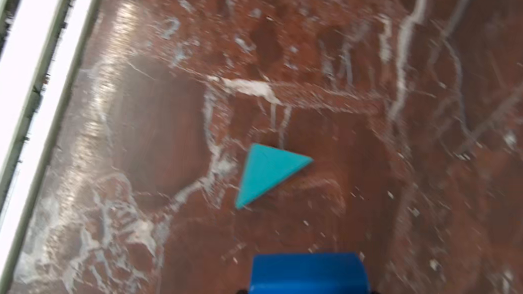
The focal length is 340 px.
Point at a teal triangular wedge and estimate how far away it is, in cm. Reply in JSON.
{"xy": [270, 164], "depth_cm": 22.3}
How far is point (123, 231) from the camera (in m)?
0.226
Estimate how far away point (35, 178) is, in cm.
21.7
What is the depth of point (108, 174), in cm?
22.7
